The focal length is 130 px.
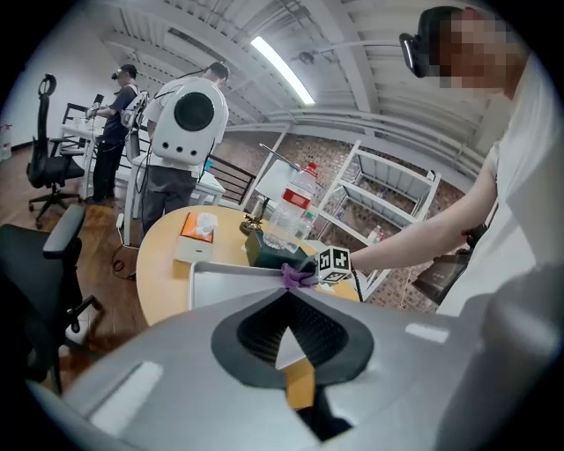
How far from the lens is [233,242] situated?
50.8 cm

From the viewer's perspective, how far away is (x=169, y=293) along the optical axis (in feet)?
0.652

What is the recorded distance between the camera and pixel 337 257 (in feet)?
1.062

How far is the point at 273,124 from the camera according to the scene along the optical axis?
126.38 inches

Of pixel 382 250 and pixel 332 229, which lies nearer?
pixel 382 250

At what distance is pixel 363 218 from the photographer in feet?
5.696

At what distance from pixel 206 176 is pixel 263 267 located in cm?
129.4

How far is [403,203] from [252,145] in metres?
3.995

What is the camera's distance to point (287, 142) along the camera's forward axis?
2980mm

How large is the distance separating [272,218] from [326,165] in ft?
7.358

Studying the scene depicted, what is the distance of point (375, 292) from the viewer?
4.835 ft

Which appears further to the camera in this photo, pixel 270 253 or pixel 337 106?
pixel 337 106

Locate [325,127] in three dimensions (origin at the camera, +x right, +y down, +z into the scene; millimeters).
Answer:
(870, -2060, 2390)

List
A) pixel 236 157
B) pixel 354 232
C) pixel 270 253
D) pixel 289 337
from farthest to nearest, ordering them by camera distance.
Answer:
pixel 236 157
pixel 354 232
pixel 270 253
pixel 289 337

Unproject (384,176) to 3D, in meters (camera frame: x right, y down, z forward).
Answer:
(1.285, -0.614, 1.421)

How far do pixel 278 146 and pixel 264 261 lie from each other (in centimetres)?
342.9

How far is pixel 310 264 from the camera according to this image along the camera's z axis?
1.415 feet

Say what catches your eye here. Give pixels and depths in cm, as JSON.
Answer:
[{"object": "cloth", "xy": [294, 276], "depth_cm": 42.4}]
